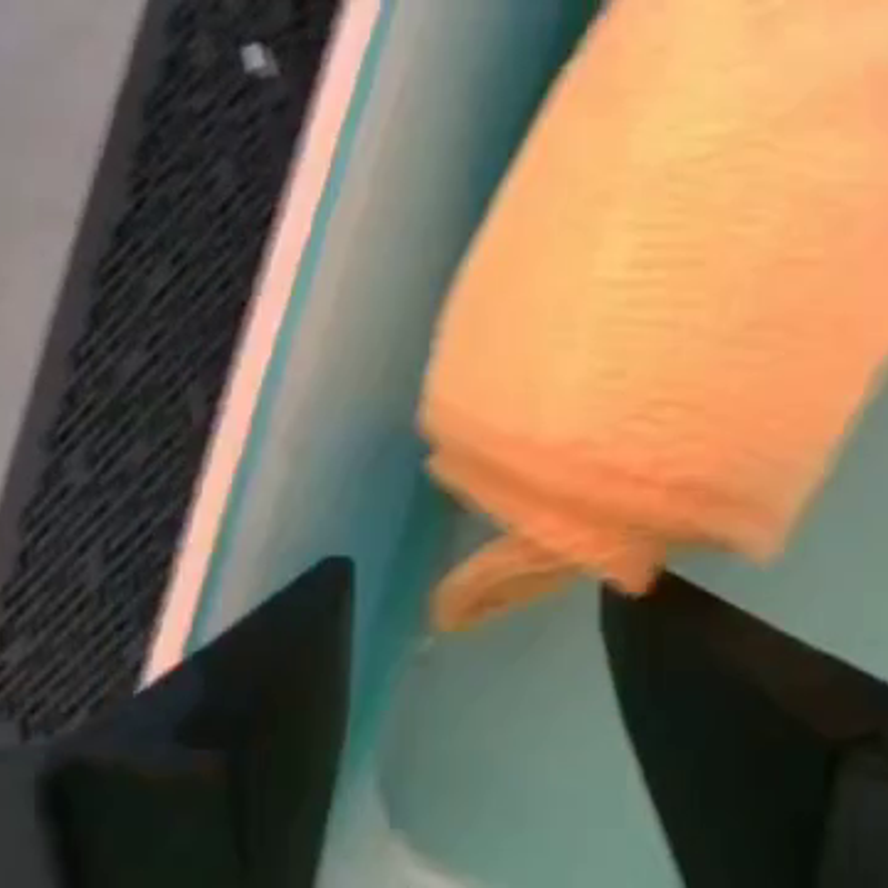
Question: How far left/right must the TCP travel to sit in line with the orange towel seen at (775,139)? Roughly is fine.
Answer: 3 cm to the right, approximately.

Question: Estimate the camera's range to the orange towel. Roughly is fine.
Answer: 8 cm, roughly.

